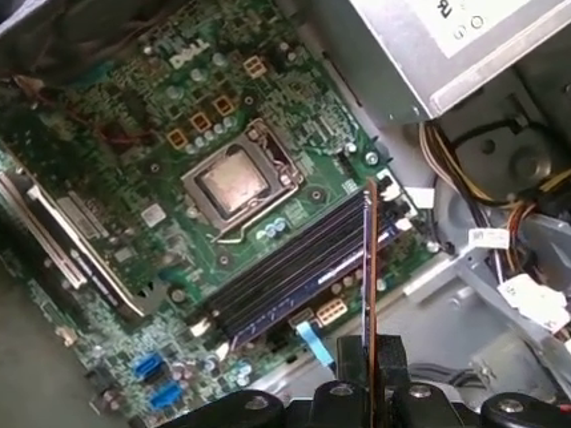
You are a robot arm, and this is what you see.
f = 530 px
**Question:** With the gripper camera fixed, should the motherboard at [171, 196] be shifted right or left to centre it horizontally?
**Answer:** right

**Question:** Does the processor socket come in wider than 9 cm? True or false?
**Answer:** false

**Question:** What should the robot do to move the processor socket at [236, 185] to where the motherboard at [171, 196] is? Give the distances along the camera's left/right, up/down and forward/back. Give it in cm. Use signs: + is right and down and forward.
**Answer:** [-4.4, +0.7, +0.4]

